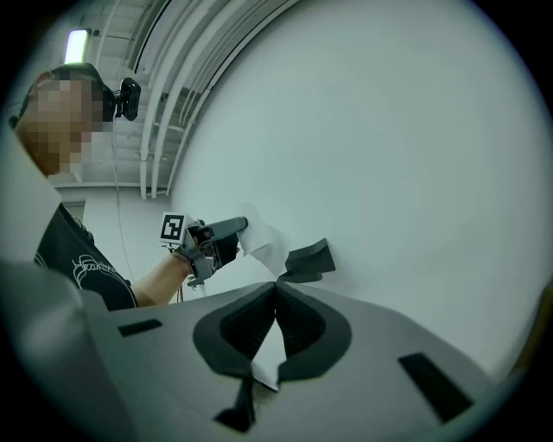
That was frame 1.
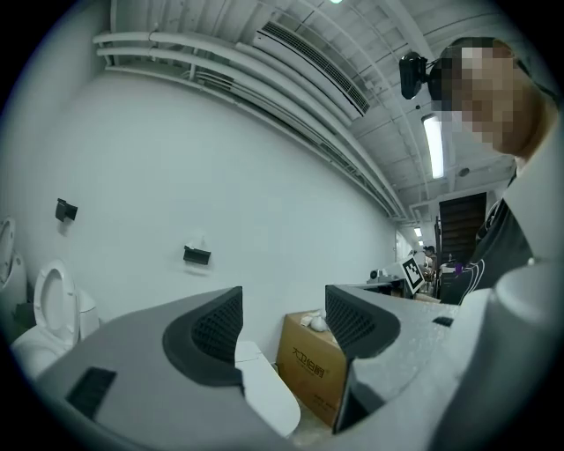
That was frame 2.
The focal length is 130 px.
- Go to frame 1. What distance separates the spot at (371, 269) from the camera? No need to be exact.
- The distance from the camera to the spot at (371, 269) comes out to 27 cm.
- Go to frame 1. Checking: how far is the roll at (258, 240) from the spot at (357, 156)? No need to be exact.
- From the roll at (258, 240) to the spot at (357, 156) it is 32 cm.
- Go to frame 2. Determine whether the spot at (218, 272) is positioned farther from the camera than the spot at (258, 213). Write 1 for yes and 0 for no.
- 0
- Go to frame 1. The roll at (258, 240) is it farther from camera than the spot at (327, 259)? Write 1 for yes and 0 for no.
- 0
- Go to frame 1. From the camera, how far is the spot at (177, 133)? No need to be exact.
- The camera is separated from the spot at (177, 133) by 132 cm.
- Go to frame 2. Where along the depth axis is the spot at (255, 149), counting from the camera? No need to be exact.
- From where the picture was taken, the spot at (255, 149) is about 115 cm away.
